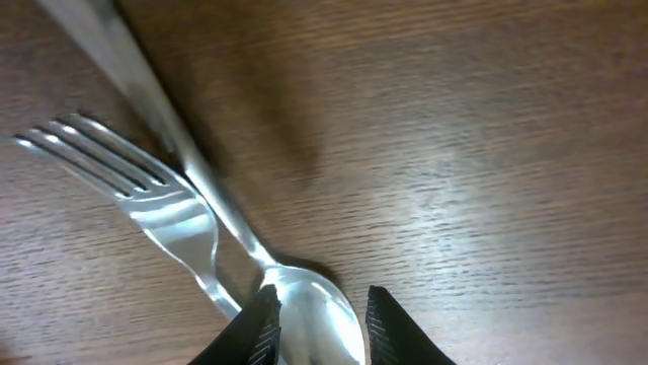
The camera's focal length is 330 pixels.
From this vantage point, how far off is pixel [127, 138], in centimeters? 10.1 centimeters.
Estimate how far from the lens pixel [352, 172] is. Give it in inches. 4.4 inches.
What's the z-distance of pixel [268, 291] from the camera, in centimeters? 8.7 centimeters.
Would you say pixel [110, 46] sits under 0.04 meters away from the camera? No.
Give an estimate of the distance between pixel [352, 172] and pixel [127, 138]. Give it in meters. 0.072 meters.
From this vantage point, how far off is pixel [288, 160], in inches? 4.2 inches.
